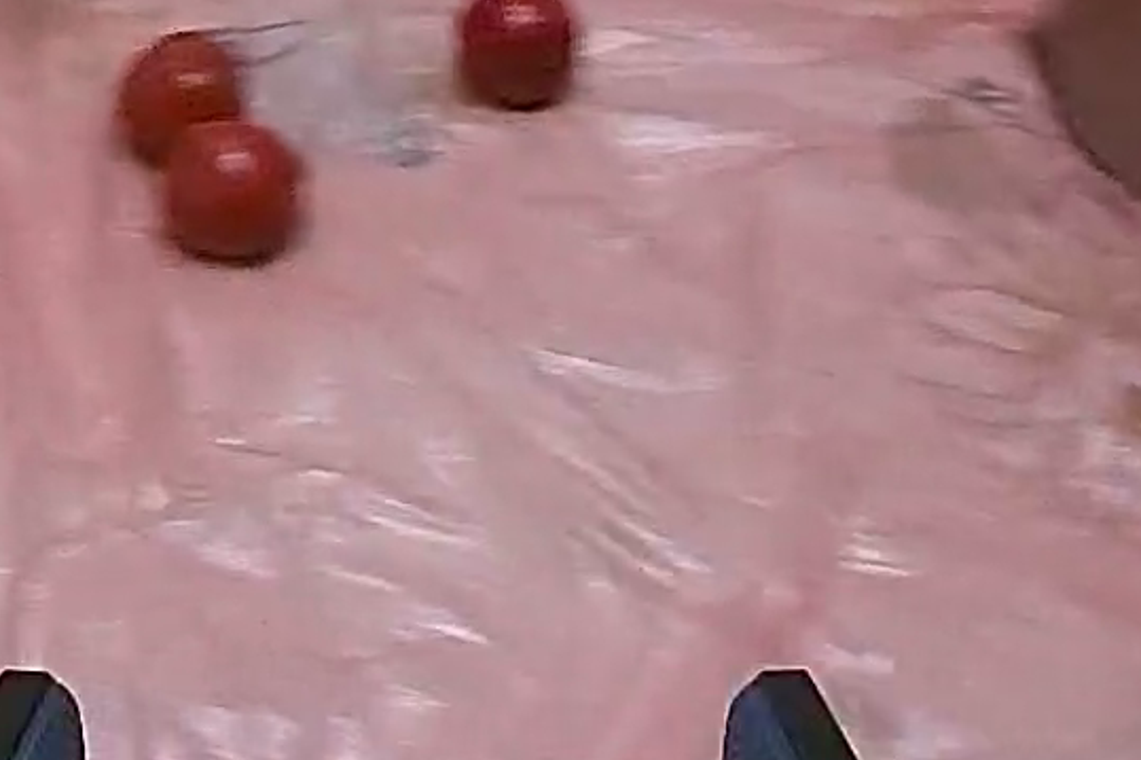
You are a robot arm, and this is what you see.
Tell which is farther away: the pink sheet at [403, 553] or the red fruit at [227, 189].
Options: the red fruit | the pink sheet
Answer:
the red fruit
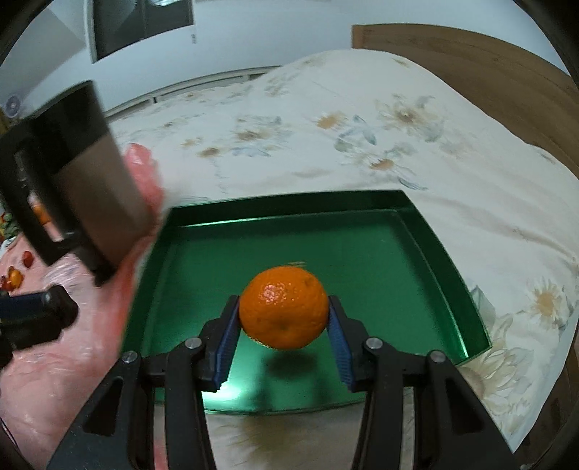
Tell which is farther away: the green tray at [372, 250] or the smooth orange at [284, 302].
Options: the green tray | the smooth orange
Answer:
the green tray
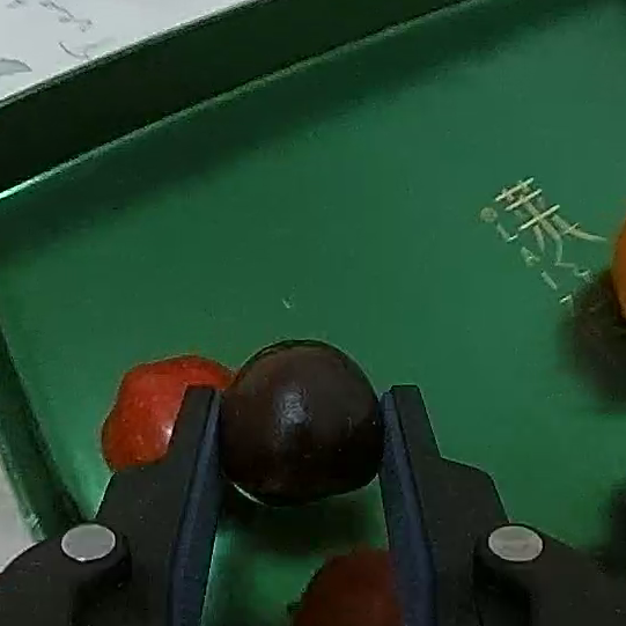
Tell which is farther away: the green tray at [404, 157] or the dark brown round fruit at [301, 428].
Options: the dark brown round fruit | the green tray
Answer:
the green tray
